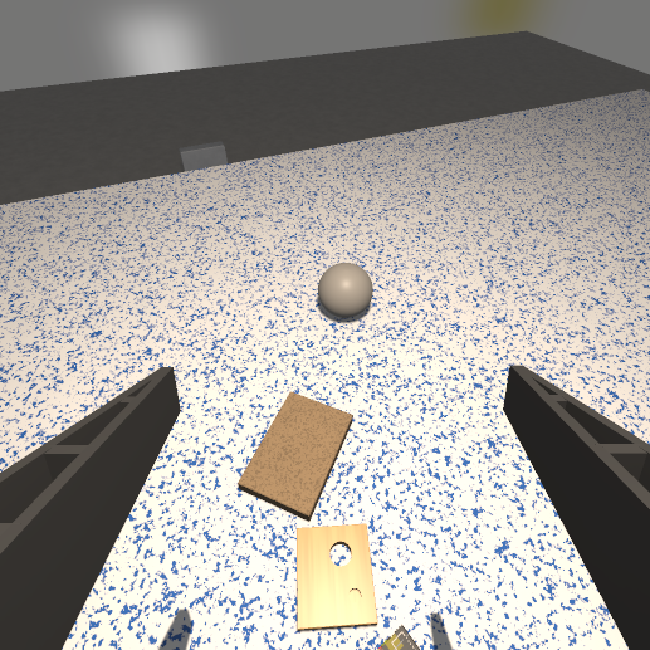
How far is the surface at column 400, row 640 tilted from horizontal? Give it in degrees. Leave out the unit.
1

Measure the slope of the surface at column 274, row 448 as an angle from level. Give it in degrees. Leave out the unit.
0

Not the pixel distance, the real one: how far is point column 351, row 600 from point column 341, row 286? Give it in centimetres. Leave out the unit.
29.3

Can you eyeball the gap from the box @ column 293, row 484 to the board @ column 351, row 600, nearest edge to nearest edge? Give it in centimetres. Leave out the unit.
0.6

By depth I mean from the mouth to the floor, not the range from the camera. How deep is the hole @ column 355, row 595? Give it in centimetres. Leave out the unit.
0.4

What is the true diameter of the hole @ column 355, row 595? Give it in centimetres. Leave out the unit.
0.9

